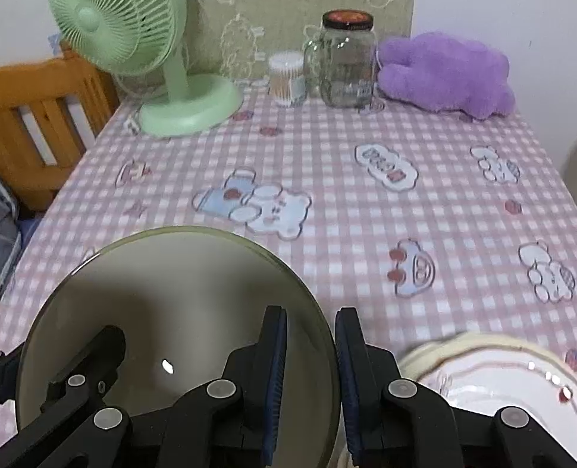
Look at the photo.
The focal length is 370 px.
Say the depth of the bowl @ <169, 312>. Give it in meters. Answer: ~0.155 m
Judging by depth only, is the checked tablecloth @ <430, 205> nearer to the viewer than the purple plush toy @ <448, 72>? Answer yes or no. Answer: yes
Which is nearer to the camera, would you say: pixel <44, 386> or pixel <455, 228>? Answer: pixel <44, 386>
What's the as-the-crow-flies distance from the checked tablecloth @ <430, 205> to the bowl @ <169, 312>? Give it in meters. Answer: ~0.326 m
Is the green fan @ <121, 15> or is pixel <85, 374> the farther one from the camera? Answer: the green fan @ <121, 15>
